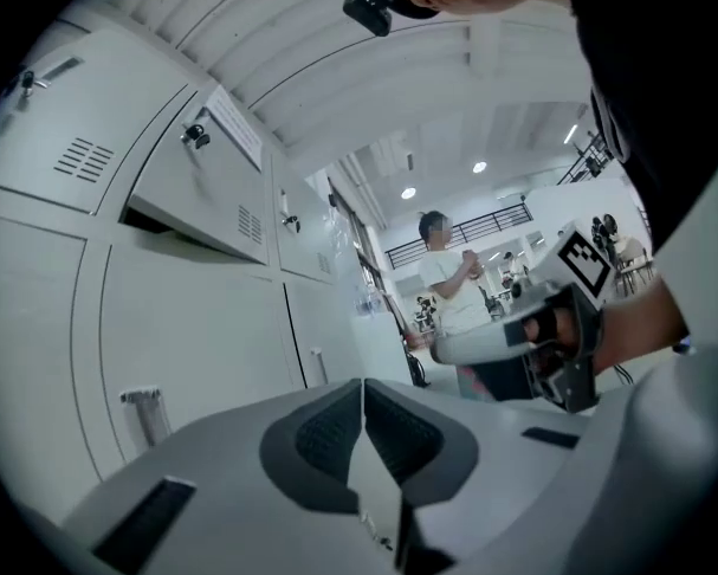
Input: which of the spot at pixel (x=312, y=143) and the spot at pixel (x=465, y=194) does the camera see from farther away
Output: The spot at pixel (x=465, y=194)
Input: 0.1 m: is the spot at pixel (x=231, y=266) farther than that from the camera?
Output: Yes
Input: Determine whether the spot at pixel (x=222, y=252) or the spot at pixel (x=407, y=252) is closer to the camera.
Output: The spot at pixel (x=222, y=252)
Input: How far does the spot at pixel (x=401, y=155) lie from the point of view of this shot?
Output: About 4.3 m
